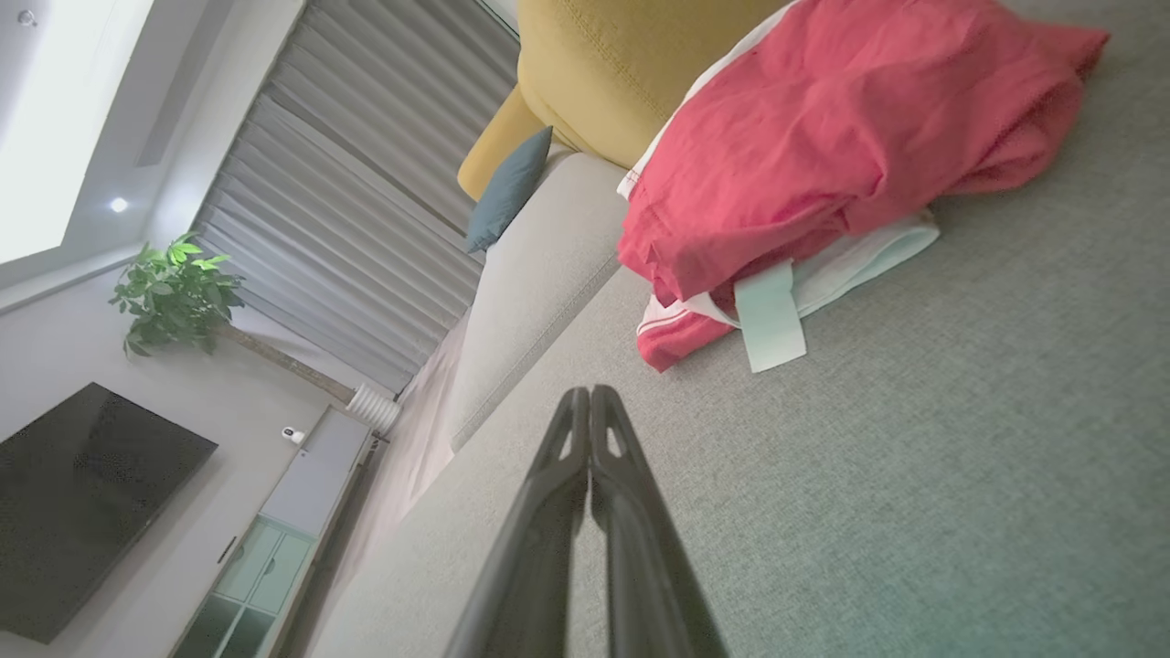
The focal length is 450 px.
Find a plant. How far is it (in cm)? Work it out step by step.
Location: (175, 292)
Opposite edges: (139, 355), (204, 257)
Apparent span = √((204 - 139)² + (355 - 257)²) = 118 px
True span ≈ 76.2 cm
Distance from the camera = focal length · true span / apparent span = 450 · 76.2 / 118 = 290.6 cm
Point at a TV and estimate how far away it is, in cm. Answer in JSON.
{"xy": [83, 504], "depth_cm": 195.4}
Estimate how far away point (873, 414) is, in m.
0.160
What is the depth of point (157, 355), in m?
2.807
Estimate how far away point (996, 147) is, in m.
0.149
